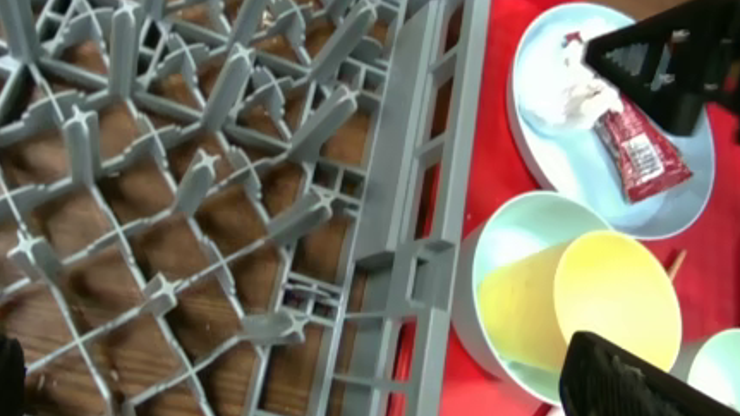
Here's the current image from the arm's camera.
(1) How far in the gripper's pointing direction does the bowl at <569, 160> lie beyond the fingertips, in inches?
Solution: 11 inches
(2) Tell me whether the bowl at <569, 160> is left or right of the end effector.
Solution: Right
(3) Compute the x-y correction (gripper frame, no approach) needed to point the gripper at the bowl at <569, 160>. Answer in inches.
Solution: 8 inches to the right, then 4 inches down
